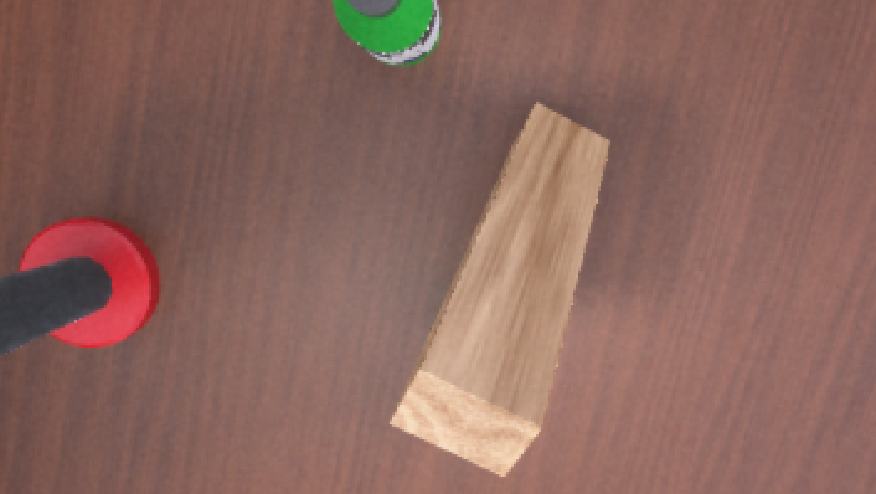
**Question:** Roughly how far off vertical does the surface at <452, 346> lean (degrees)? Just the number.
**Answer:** 31

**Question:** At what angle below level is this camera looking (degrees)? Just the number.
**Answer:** 82

